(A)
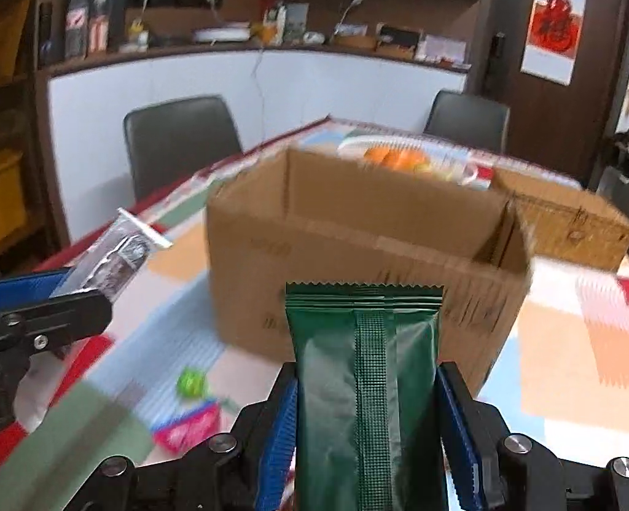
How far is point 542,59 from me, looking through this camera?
approximately 1.786 m

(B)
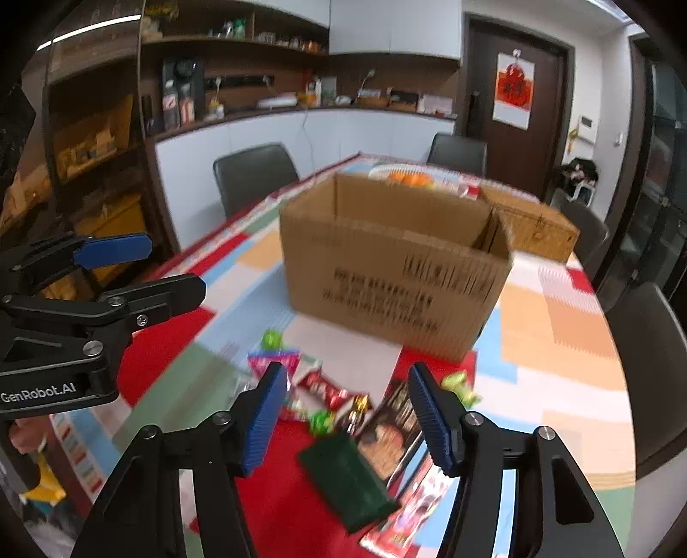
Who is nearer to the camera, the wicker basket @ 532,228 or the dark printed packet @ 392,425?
the dark printed packet

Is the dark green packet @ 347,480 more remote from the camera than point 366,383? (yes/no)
no

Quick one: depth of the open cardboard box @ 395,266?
approximately 0.233 m

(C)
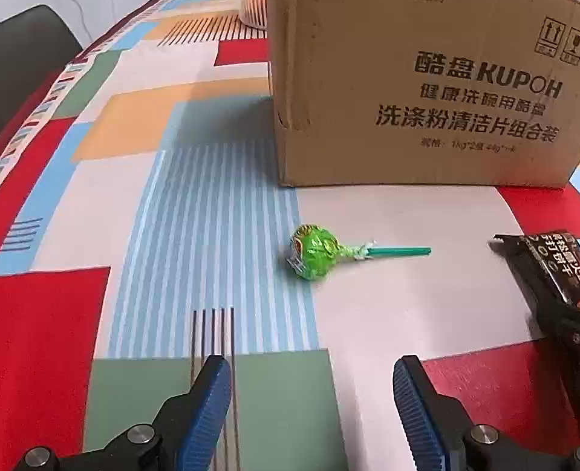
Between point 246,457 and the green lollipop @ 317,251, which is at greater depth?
the green lollipop @ 317,251

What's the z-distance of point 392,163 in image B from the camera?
approximately 1.029 m

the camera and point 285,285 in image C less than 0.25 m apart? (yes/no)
yes

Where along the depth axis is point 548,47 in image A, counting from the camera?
approximately 1.733 m

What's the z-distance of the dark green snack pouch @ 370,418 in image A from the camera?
approximately 0.095 m

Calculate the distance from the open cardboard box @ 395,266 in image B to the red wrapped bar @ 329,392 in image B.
approximately 0.134 m

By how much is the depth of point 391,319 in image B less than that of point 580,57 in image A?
1.379 m

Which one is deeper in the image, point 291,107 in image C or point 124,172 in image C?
point 124,172 in image C

